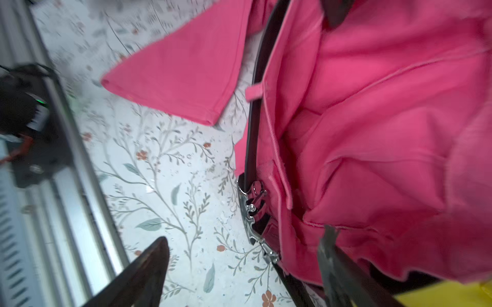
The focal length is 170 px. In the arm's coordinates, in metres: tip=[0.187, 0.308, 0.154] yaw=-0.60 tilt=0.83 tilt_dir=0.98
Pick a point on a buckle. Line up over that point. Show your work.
Buckle: at (250, 205)
Spot straight below the gripper: (246, 232)
Gap right in the picture ~ 0.004 m
Gap up in the picture ~ 0.027 m
Picture right, in the arm's axes = (cos(yaw), sin(yaw)) = (cos(-0.60), sin(-0.60)) = (0.825, -0.565)
Picture up, in the arm's axes = (-sin(yaw), cos(yaw)) = (0.565, 0.825)
Move = gap right * picture right + gap up * picture up = 0.004 * (0.825, -0.565) + 0.027 * (0.565, 0.825) = (0.019, 0.020) m
New position = tip + move = (0.187, 0.308) + (0.019, 0.020) = (0.206, 0.328) m
Length of the move = sqrt(0.019**2 + 0.020**2) = 0.028 m
Lined up before moving (within 0.02 m)? 0.028 >= 0.02, so no
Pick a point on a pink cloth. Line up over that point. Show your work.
Pink cloth: at (375, 160)
Spot straight below the gripper: (246, 232)
Gap right in the picture ~ 0.107 m
Gap up in the picture ~ 0.058 m
Picture right, in the arm's axes = (cos(yaw), sin(yaw)) = (cos(-0.60), sin(-0.60)) = (0.825, -0.565)
Picture up, in the arm's axes = (-sin(yaw), cos(yaw)) = (0.565, 0.825)
Move = gap right * picture right + gap up * picture up = 0.107 * (0.825, -0.565) + 0.058 * (0.565, 0.825) = (0.121, -0.013) m
New position = tip + move = (0.187, 0.308) + (0.121, -0.013) = (0.308, 0.295) m
Length of the move = sqrt(0.121**2 + (-0.013)**2) = 0.122 m
Lined up before moving (within 0.02 m)? 0.122 >= 0.02, so no
